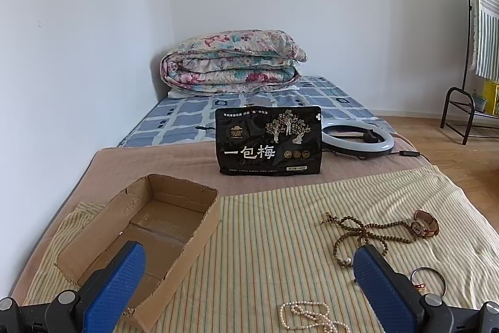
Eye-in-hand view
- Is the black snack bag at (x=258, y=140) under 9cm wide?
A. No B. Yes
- A
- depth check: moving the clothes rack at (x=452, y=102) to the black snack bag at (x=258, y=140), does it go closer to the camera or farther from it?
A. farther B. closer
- B
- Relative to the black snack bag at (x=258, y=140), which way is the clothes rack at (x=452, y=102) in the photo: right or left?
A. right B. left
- A
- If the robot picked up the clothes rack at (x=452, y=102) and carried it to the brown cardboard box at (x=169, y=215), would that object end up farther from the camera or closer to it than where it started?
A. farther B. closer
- B
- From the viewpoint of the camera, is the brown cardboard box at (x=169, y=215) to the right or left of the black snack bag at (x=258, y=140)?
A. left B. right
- A
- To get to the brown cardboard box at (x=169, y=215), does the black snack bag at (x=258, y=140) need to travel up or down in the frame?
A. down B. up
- A
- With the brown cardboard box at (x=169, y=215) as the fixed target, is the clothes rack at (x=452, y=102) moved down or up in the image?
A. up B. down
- B
